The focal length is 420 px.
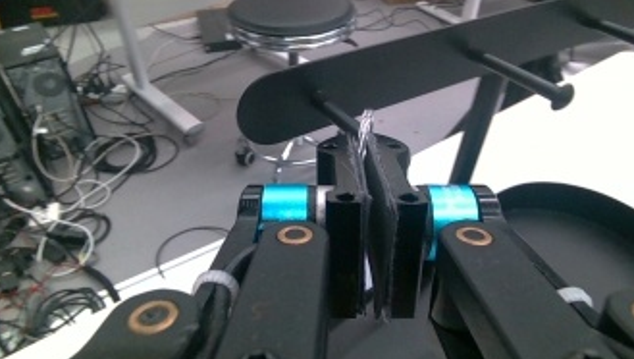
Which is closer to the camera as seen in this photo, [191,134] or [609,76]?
[609,76]

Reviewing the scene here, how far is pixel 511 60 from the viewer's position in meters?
0.167

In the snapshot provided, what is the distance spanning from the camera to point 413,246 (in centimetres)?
8.4

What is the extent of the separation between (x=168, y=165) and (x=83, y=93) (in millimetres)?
532

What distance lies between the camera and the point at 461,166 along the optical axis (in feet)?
0.705

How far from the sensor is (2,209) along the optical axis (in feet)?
3.668

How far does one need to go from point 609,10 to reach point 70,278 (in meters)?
1.186

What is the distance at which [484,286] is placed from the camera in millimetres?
60

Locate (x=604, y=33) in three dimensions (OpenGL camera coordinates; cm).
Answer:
(12.4, 6.3, -17.6)

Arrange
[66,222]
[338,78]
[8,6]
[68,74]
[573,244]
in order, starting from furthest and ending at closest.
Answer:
1. [8,6]
2. [68,74]
3. [66,222]
4. [573,244]
5. [338,78]

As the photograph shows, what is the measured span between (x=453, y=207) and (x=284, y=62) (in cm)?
186.6

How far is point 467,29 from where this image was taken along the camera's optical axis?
14.9 centimetres

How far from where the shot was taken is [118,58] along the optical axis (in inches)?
71.30

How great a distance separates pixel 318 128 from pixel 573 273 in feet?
0.846

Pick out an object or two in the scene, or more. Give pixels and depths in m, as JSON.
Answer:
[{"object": "end peg", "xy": [334, 116], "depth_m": 0.125}, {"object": "black peg rack", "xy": [453, 56], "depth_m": 0.153}]

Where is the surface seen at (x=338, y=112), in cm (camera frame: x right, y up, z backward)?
(0.6, 2.0, -12.8)

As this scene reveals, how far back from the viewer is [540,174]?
0.380m

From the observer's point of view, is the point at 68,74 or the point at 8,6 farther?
the point at 8,6
